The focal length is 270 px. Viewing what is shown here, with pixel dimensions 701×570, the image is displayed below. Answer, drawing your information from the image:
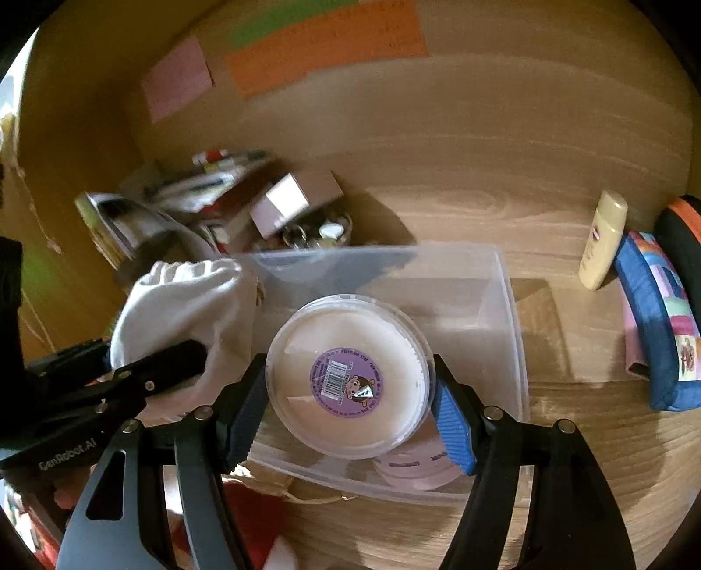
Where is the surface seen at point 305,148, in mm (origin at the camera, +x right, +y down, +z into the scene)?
(-44, -157, 263)

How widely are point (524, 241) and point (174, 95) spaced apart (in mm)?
476

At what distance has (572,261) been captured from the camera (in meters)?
0.225

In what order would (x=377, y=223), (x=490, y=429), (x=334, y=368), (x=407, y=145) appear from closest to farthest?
(x=490, y=429) → (x=334, y=368) → (x=407, y=145) → (x=377, y=223)

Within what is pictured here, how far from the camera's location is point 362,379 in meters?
0.098

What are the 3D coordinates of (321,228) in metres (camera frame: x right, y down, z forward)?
(-0.024, -0.063, 0.264)

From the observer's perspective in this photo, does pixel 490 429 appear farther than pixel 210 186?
No

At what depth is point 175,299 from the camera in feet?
0.408

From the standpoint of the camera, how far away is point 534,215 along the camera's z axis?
0.729ft

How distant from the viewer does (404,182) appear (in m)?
0.258

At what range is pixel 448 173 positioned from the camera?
233mm

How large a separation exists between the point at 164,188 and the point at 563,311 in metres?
0.472

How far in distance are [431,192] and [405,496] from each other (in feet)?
0.847

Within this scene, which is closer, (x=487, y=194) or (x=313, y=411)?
(x=313, y=411)

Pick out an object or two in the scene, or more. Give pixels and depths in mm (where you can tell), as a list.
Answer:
- cream bottle [603, 239]
- blue pouch [657, 320]
- purple barcode sticker [348, 377]: 99 mm

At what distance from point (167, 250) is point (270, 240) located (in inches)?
4.43

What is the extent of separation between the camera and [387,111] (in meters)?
0.208

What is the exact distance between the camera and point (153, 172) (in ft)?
1.081
